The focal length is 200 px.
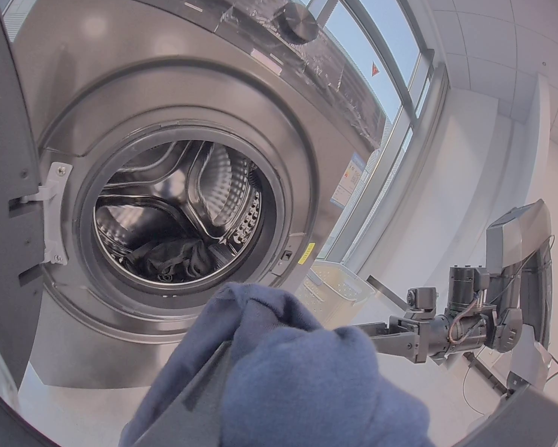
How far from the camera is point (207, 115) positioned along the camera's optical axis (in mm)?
200

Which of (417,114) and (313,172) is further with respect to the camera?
(417,114)

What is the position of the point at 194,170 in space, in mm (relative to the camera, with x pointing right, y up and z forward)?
(-216, 141, 470)

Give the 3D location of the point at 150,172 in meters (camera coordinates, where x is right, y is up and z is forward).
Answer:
(-0.305, 0.130, 0.403)

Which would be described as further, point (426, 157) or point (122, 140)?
point (426, 157)

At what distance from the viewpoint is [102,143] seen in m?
0.146

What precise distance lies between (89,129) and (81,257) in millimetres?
155

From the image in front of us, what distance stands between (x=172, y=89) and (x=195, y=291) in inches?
13.35

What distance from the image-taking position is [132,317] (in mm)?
242

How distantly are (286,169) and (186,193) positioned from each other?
1.042 feet

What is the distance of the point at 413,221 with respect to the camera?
2094 mm

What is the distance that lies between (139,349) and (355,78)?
635 mm

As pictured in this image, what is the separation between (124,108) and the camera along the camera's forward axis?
14.6 cm

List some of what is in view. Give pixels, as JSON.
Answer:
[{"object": "blue garment", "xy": [315, 394]}]

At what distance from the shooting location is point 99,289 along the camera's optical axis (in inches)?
7.69

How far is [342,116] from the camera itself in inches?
11.88

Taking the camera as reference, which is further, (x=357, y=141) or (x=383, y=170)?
(x=383, y=170)

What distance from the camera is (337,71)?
0.842 feet
